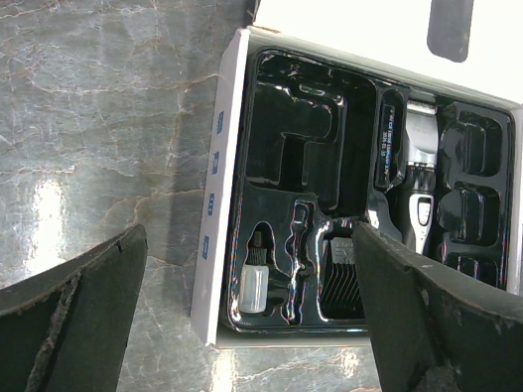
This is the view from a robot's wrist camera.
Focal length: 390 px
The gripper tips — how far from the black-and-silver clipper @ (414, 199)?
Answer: approx 8.2 inches
